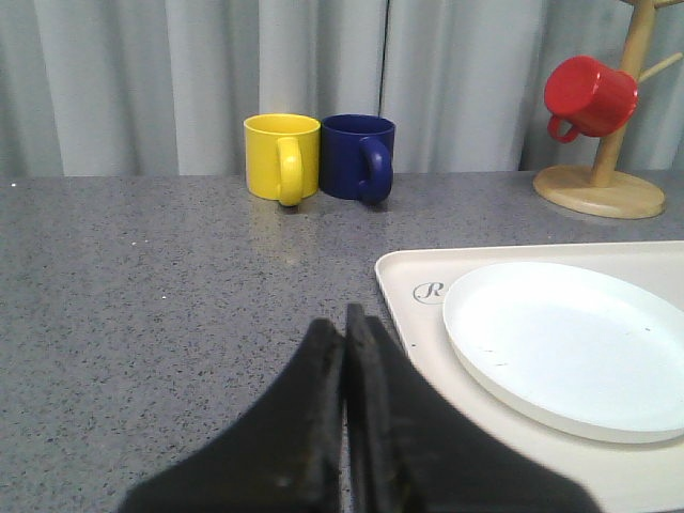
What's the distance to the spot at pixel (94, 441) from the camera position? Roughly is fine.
30 centimeters
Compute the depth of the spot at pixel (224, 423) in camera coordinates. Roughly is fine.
31 centimeters
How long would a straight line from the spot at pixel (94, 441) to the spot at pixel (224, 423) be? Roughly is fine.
7 centimeters
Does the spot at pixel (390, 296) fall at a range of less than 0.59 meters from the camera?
Yes
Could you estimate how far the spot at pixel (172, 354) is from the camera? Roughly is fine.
37 centimeters
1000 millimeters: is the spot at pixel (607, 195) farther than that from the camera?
No
